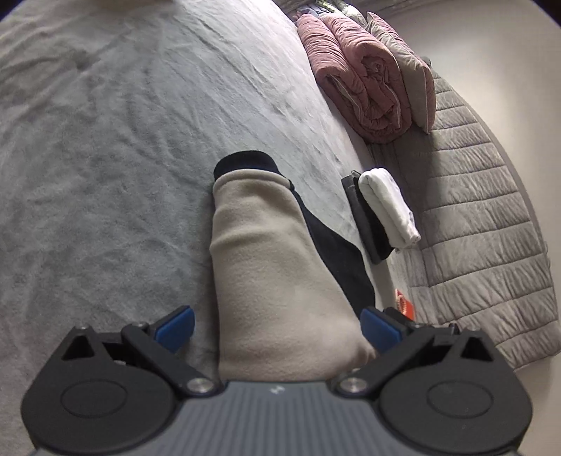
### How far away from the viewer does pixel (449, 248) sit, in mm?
Approximately 806 millimetres.

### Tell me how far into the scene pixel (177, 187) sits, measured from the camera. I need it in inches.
Approximately 6.7 inches.

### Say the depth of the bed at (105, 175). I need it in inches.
Approximately 4.9 inches.

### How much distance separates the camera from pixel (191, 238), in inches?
Approximately 6.6 inches.

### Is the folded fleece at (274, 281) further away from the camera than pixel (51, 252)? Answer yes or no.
Yes.

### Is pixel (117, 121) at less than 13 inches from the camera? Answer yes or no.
Yes.

